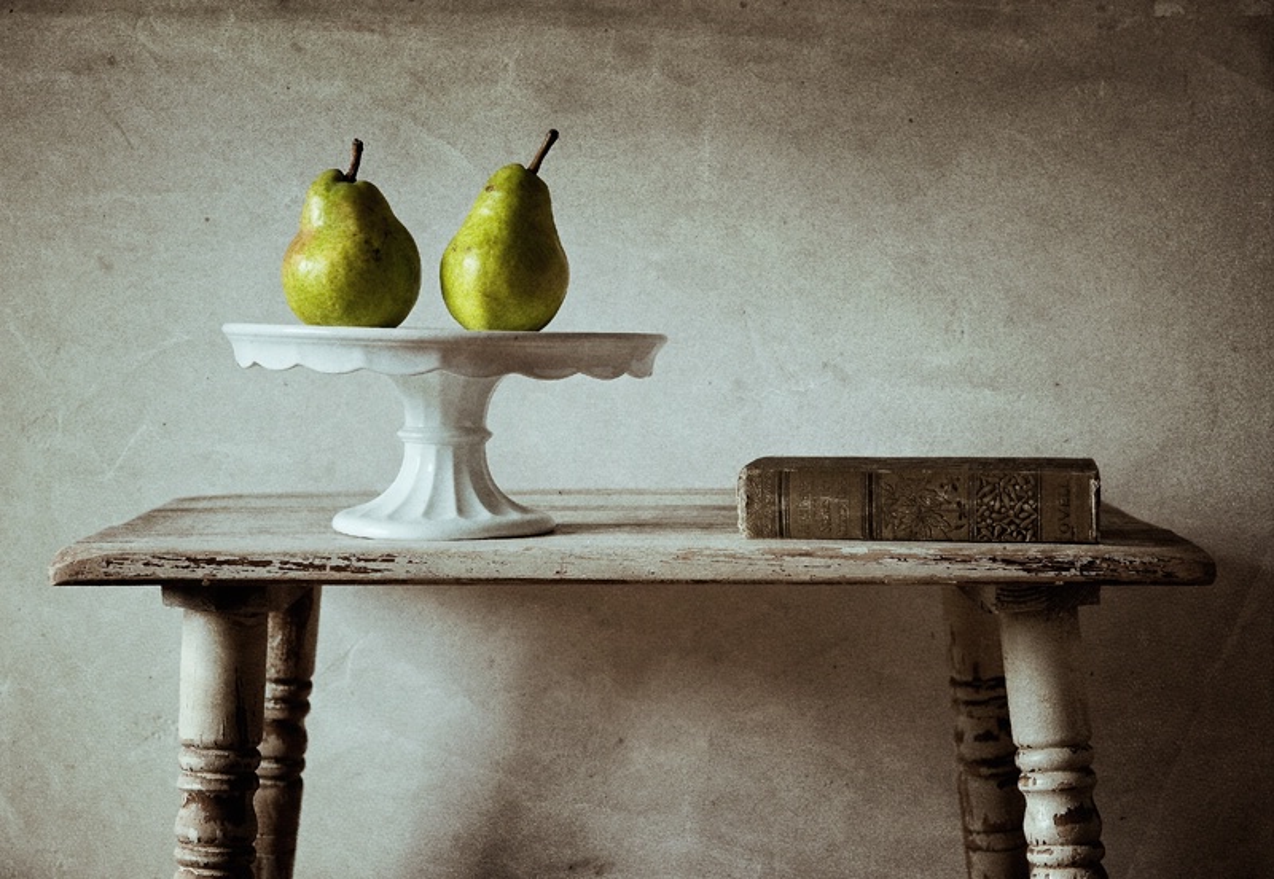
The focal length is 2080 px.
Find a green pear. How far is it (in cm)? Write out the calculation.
Location: (507, 253)
Edges: (491, 328), (550, 131)
Span in the image = √((550 − 491)² + (328 − 131)²) = 206 px
Actual span ≈ 11.6 cm
Depth = focal length × actual span ÷ span in the image = 2080 × 11.6 ÷ 206 = 117.1 cm
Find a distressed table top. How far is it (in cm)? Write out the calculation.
Location: (583, 546)
Edges: (58, 554), (1212, 562)
Span in the image = √((1212 − 58)² + (562 − 554)²) = 1154 px
Actual span ≈ 62.4 cm
Depth = focal length × actual span ÷ span in the image = 2080 × 62.4 ÷ 1154 = 112.5 cm
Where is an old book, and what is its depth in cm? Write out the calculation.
Location: (919, 499)
Edges: (738, 492), (1098, 502)
Span in the image = √((1098 − 738)² + (502 − 492)²) = 360 px
Actual span ≈ 19.8 cm
Depth = focal length × actual span ÷ span in the image = 2080 × 19.8 ÷ 360 = 114.4 cm
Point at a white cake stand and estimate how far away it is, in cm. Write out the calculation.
Location: (443, 410)
Edges: (239, 365), (647, 375)
Span in the image = √((647 − 239)² + (375 − 365)²) = 408 px
Actual span ≈ 23.0 cm
Depth = focal length × actual span ÷ span in the image = 2080 × 23.0 ÷ 408 = 117.3 cm
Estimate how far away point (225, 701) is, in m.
1.15
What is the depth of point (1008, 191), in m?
1.47
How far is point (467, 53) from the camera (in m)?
1.48
